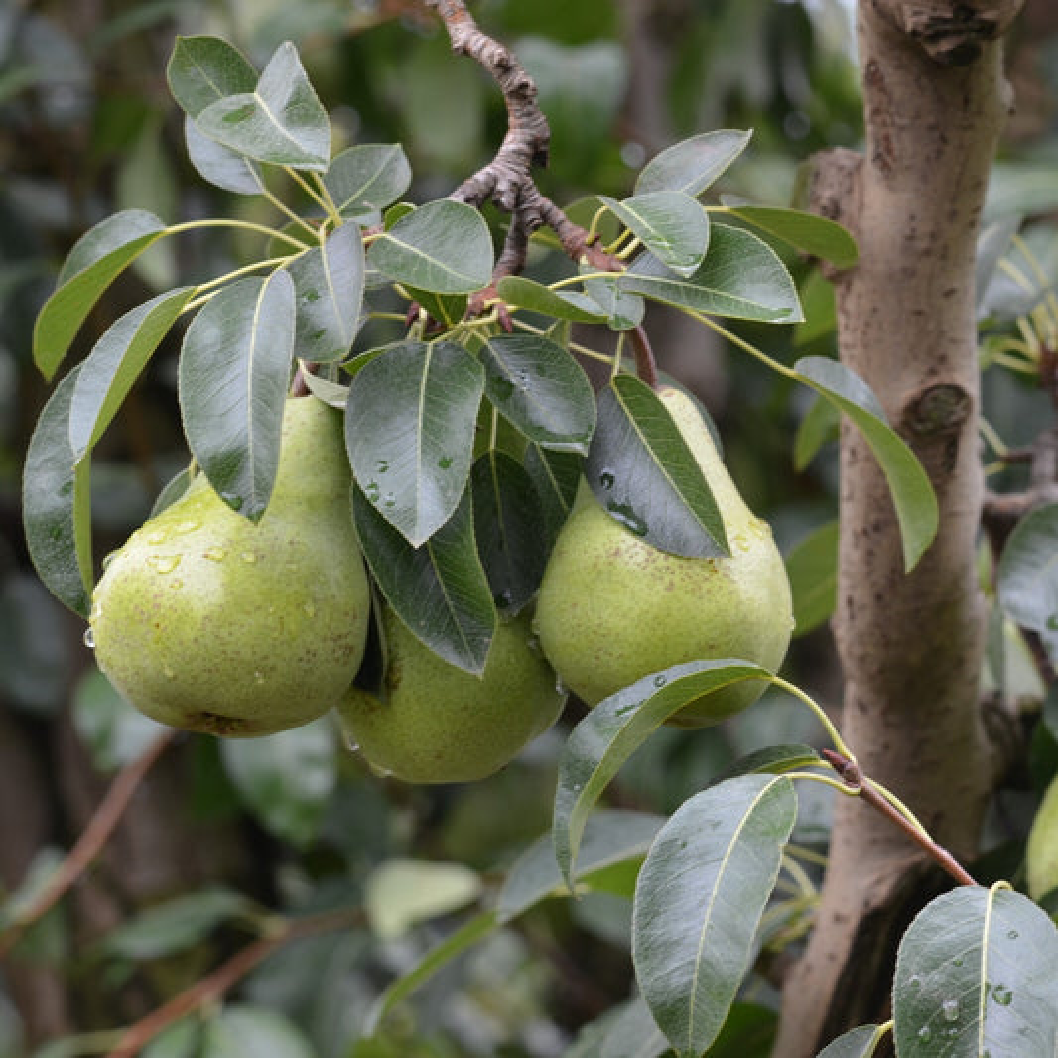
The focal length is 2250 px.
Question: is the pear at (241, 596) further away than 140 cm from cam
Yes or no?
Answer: no

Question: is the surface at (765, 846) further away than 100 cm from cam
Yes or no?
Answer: no

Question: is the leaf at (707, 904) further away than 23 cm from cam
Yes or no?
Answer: yes

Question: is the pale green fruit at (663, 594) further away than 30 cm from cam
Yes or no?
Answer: yes

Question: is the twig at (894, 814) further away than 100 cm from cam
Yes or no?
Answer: no

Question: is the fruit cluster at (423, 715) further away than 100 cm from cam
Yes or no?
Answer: no

